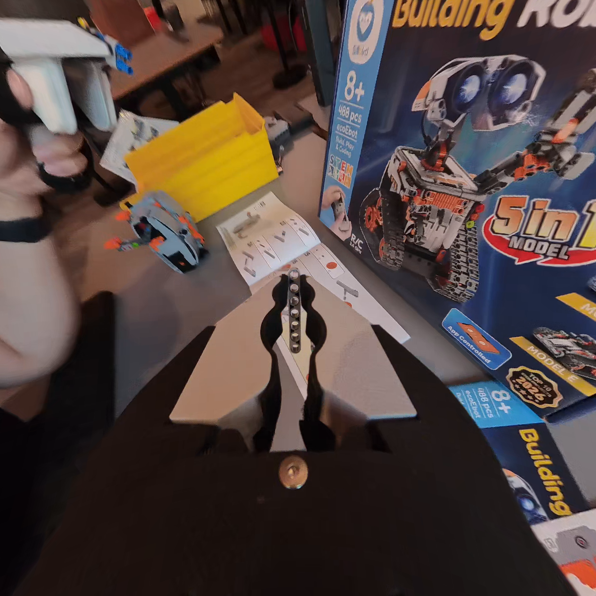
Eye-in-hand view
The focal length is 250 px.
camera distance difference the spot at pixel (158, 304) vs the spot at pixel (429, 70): 23.2cm
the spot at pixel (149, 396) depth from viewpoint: 6.9cm
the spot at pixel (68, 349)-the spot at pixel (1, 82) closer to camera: The spot at pixel (1, 82)
